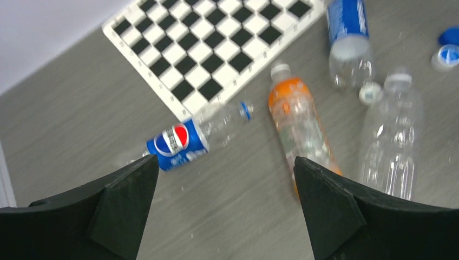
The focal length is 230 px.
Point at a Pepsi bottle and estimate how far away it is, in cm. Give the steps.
Location: (203, 134)
Endpoints: (178, 124), (197, 158)
Apparent span = √((197 − 178)² + (158 − 124)²) = 39 px
Real span ≈ 6.2 cm
Depth = focal length × real span ÷ apparent span = 230 × 6.2 ÷ 39 = 36.6 cm
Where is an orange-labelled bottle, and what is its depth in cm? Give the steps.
Location: (290, 102)
Endpoints: (278, 131), (317, 116)
Apparent span = √((317 − 278)² + (131 − 116)²) = 42 px
Real span ≈ 5.5 cm
Depth = focal length × real span ÷ apparent span = 230 × 5.5 ÷ 42 = 30.1 cm
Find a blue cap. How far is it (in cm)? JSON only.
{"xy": [448, 38], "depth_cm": 34.9}
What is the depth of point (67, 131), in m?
0.456
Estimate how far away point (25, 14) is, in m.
0.451
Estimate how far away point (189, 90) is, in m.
0.425
